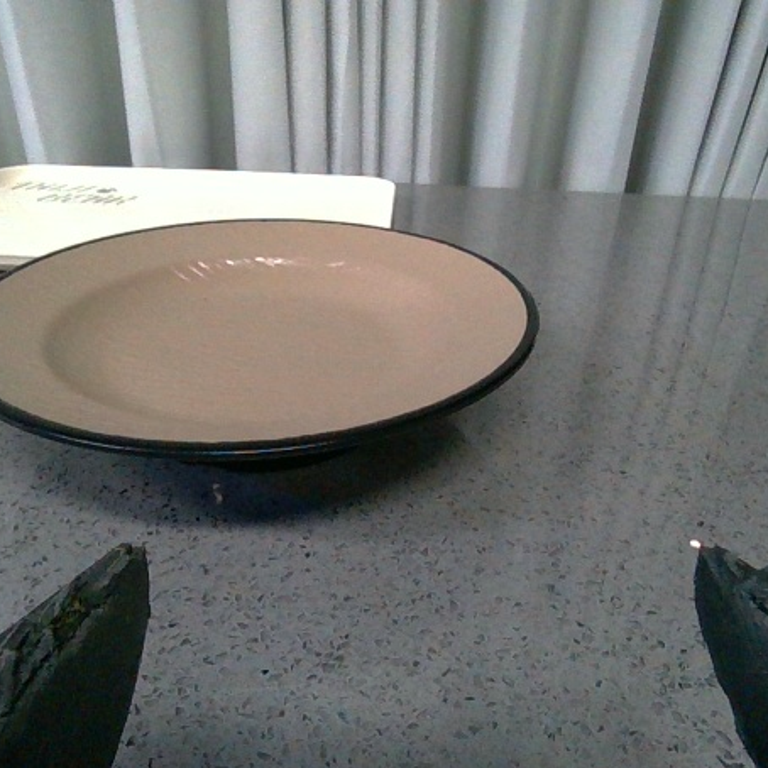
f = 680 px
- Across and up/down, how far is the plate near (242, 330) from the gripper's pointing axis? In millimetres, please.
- It's 61 millimetres left and 56 millimetres down.
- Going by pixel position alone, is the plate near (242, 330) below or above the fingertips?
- In the image, the plate near (242, 330) is above the fingertips.
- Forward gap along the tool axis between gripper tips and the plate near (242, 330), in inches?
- Roughly 8.6 inches.
